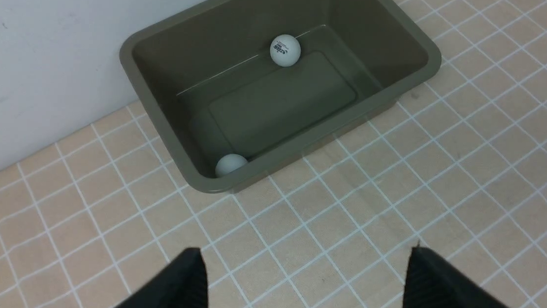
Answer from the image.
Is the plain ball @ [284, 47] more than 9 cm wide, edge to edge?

nope

